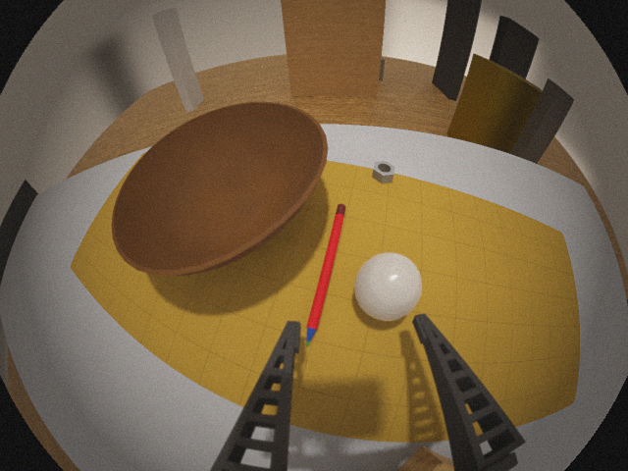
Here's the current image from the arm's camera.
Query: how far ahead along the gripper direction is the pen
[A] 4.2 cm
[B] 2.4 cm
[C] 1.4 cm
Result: A
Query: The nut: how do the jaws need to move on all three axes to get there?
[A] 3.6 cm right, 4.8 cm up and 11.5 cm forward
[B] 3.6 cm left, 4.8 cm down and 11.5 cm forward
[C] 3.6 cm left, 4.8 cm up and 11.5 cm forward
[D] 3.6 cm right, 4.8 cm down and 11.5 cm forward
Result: A
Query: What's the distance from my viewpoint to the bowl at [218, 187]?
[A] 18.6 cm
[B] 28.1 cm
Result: A
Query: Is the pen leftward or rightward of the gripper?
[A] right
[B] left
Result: B
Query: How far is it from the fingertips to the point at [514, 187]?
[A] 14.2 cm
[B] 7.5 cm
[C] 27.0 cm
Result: C
